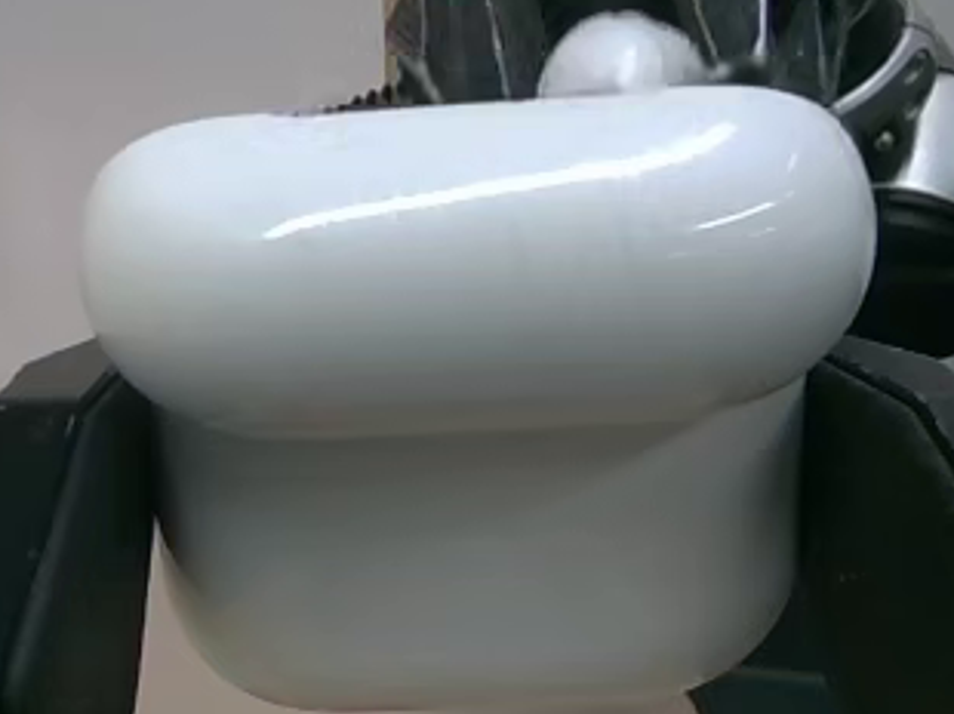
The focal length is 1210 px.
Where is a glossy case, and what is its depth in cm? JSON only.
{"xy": [478, 377], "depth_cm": 7.8}
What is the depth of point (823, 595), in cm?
8.7
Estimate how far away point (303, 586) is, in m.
0.094
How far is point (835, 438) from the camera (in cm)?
8.7
